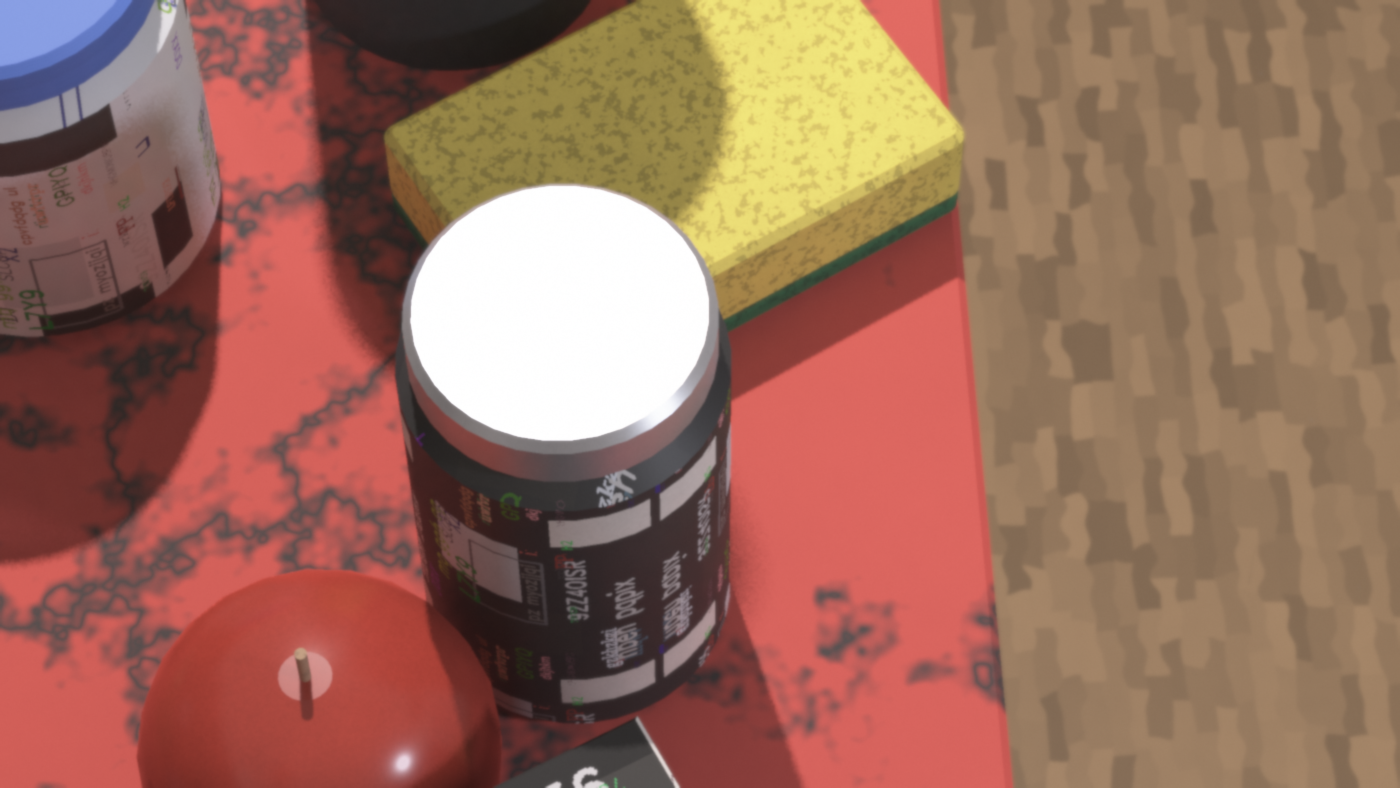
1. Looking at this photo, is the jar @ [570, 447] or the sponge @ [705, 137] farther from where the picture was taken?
the sponge
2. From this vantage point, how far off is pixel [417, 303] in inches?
29.3 inches
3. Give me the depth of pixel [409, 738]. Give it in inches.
30.0 inches
